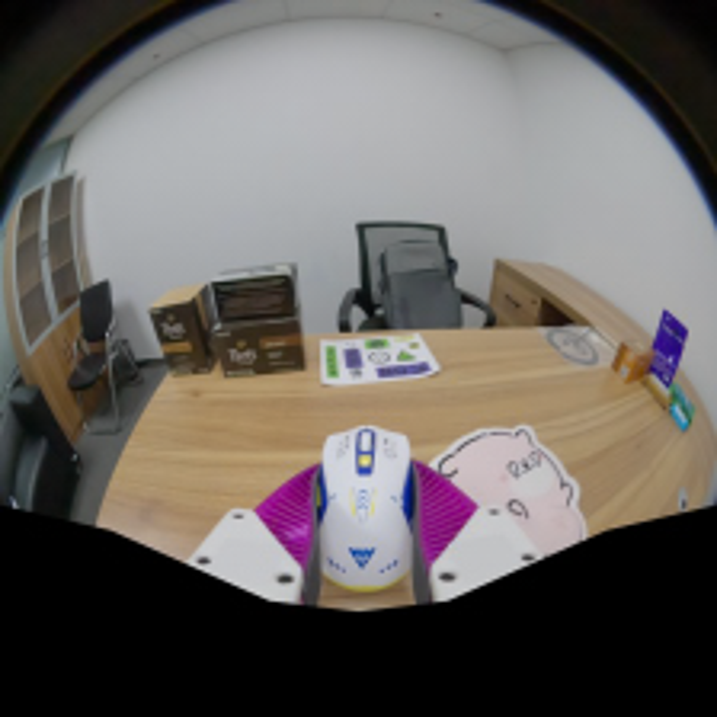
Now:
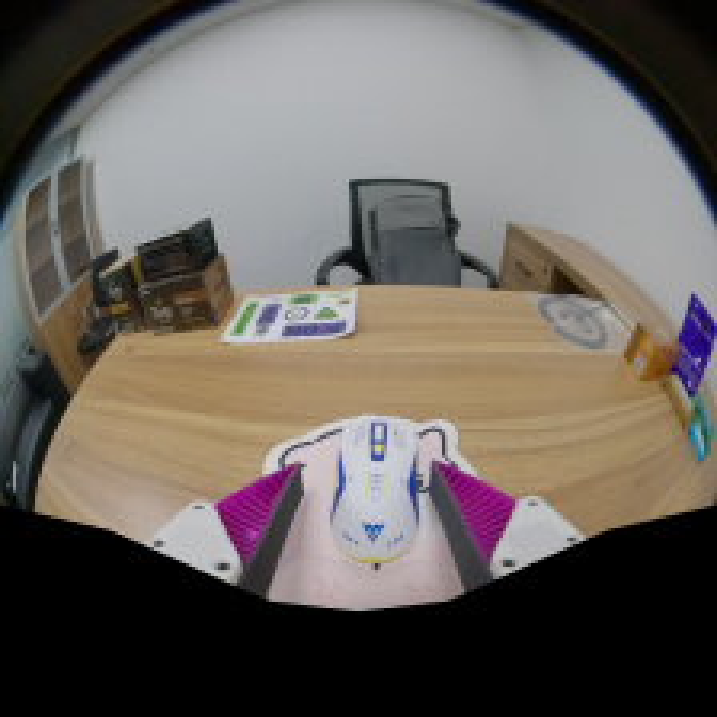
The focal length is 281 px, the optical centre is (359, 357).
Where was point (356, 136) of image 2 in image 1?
[355, 176]
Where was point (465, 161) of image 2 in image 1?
[454, 201]
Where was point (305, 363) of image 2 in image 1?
[413, 397]
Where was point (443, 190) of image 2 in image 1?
[440, 232]
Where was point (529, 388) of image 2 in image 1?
[560, 398]
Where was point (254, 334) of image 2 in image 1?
[351, 376]
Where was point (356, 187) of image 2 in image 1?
[363, 229]
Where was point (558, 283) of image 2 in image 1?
[546, 313]
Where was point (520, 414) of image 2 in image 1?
[560, 415]
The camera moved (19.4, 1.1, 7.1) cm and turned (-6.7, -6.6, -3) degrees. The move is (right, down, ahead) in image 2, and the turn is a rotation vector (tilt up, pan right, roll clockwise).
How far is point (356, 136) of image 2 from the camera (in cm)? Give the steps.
In image 1: (355, 176)
Lens distortion: too large to triangulate
Depth by eye ≈ 111.8 cm
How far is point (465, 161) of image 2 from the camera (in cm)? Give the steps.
In image 1: (454, 201)
Lens distortion: too large to triangulate
Depth by eye ≈ 115.7 cm
